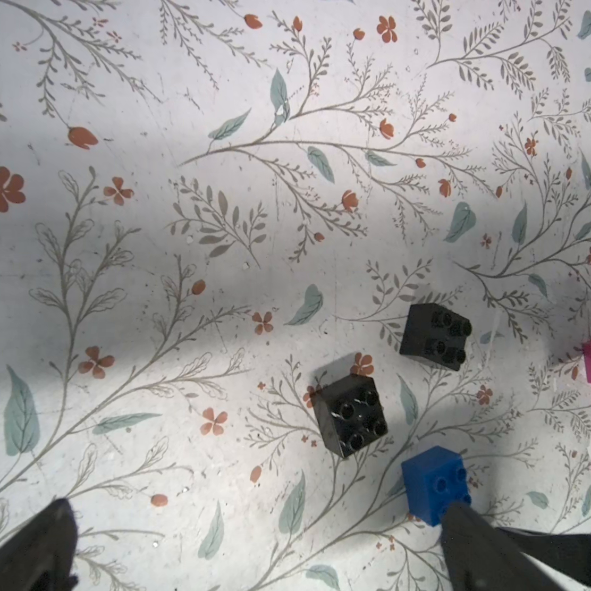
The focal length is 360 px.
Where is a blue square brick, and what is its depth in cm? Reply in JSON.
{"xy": [435, 483], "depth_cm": 20.6}
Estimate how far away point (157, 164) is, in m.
0.175
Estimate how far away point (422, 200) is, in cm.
23.5
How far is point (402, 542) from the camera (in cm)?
22.3
